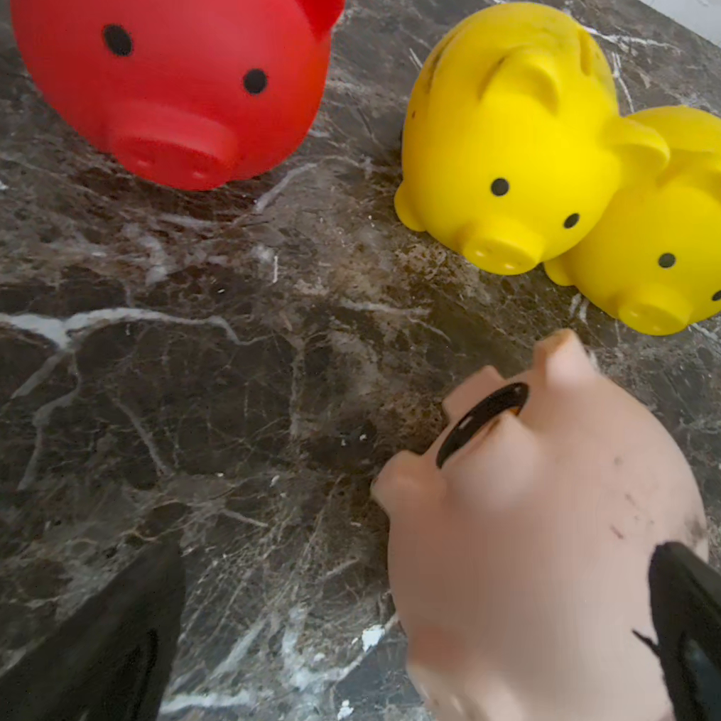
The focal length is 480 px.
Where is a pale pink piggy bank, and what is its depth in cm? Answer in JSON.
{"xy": [535, 509], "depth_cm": 13.4}
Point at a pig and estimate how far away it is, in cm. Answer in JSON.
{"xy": [521, 151], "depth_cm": 18.6}
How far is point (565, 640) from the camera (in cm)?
12.5
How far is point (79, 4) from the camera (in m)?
0.127
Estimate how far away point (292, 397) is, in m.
0.201
